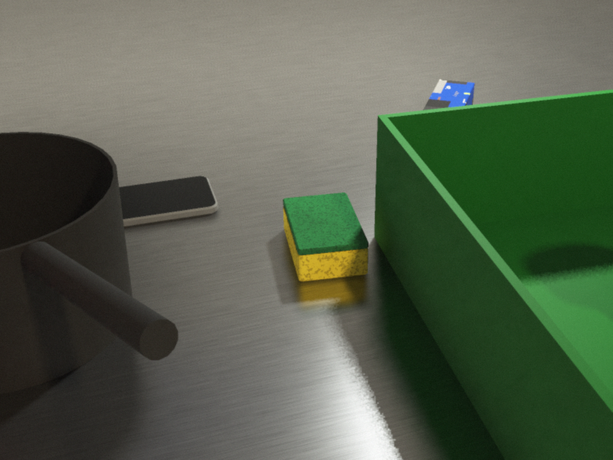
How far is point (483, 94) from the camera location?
104.3cm

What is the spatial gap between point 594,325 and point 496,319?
0.17 m

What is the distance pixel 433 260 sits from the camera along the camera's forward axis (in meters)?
0.60

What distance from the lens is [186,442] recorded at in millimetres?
531

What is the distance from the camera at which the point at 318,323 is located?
638 mm

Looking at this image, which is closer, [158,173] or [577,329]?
[577,329]

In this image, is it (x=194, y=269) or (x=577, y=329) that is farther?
(x=194, y=269)

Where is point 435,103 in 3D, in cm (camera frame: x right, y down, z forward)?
(14.6, -14.2, 92.0)

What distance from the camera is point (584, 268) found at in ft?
2.27

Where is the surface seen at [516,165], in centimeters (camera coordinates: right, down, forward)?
(19.0, -5.9, 73.7)

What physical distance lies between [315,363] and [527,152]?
0.29 meters

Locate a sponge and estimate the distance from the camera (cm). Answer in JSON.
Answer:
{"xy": [325, 237], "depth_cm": 68.6}

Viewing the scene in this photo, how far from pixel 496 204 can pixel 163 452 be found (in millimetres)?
390

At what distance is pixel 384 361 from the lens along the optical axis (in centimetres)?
59.7

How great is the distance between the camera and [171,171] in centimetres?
87.1

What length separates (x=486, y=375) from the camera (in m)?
0.53

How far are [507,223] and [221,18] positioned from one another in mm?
766

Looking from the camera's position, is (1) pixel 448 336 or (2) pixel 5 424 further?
(1) pixel 448 336
